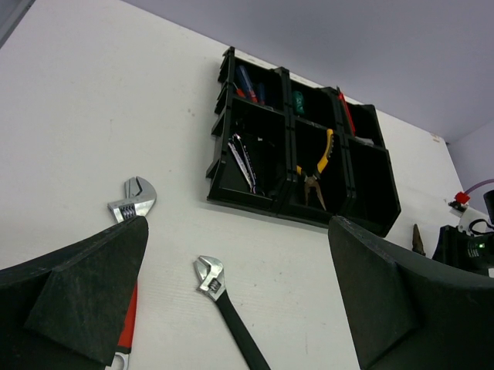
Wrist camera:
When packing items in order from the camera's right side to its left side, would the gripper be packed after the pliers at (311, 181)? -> yes
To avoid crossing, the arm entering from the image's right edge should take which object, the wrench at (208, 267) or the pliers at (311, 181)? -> the pliers
